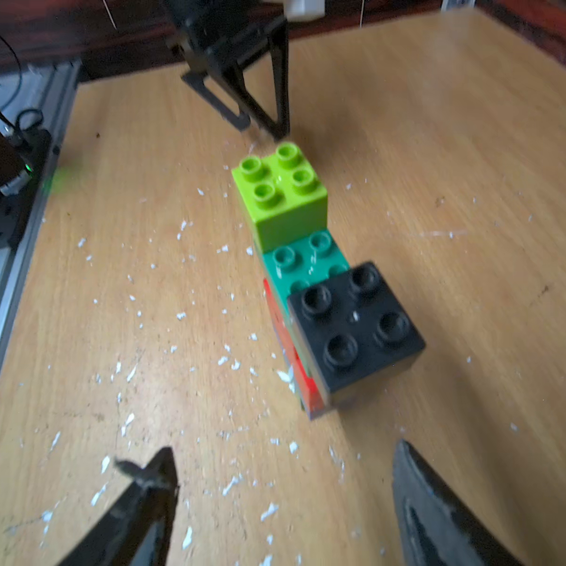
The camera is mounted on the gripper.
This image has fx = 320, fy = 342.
Width across the lime brick seen at column 282, row 189, please. About 0.030 meters.
Estimate depth: the lime brick seen at column 282, row 189. Roughly 0.126 meters.
